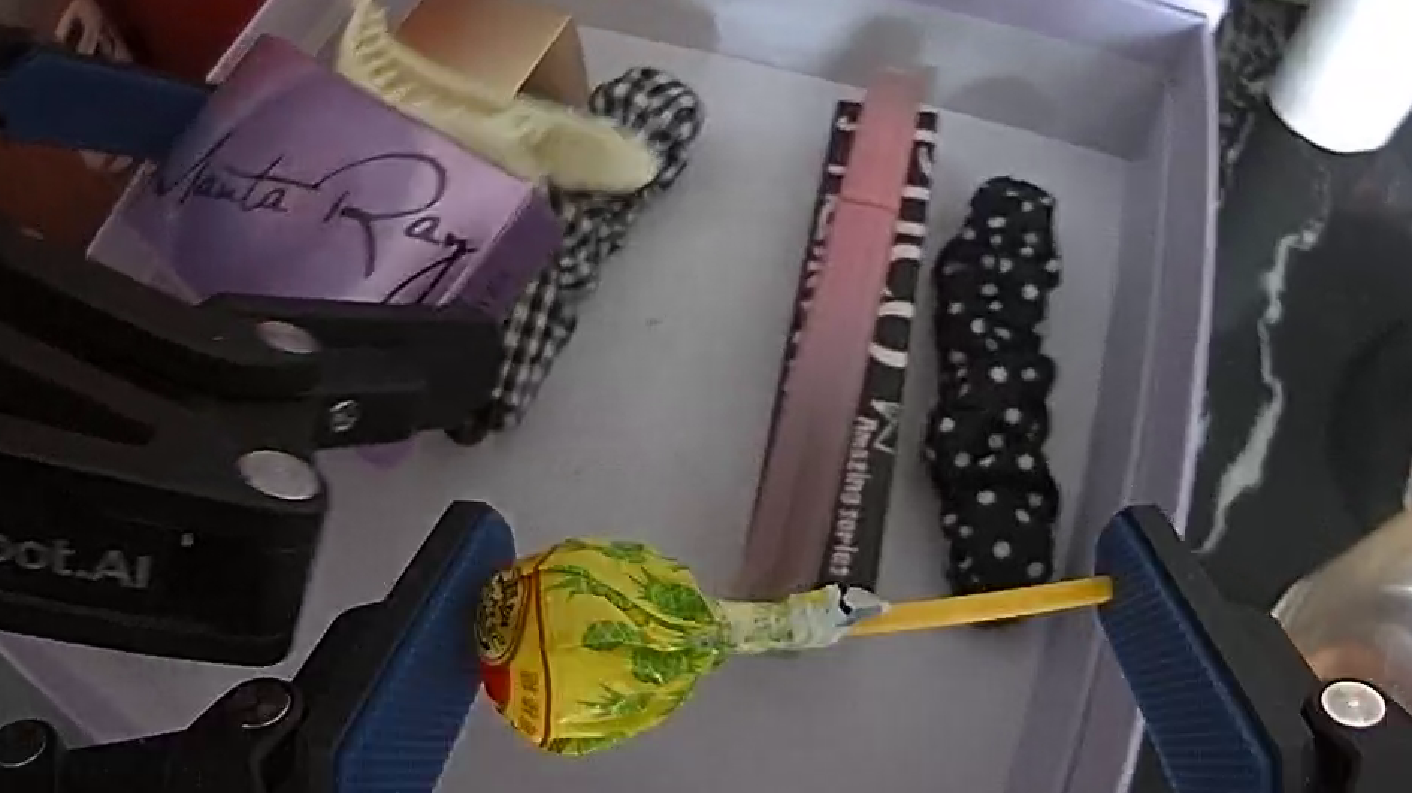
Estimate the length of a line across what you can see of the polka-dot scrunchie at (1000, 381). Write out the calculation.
Real size ≈ 2.4 cm
Edges: (937, 386), (1054, 386)
Apparent size = 1054 - 937 = 117 px
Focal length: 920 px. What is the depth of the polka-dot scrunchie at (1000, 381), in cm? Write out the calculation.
Distance = focal length × real size / apparent size = 920 × 2.4 / 117 = 18.9 cm
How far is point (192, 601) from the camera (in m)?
0.063
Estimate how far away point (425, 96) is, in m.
0.178
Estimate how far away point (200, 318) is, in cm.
8.1
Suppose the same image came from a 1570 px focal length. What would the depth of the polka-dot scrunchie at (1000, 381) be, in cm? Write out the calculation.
Distance = focal length × real size / apparent size = 1570 × 2.4 / 117 = 32.2 cm
